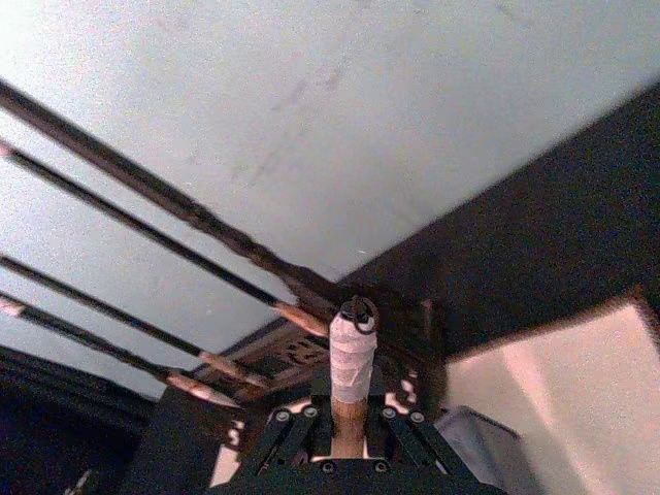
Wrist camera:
1. which of the surface at (483,303) and the surface at (353,430) does the camera see from farther away
surface at (483,303)
2. Distance from the surface at (361,128) to the surface at (483,303)? I need it in centimeters. Just the number.
17.3
3. Say the depth of the surface at (361,128). I need it in centimeters. Just the number.
34.6
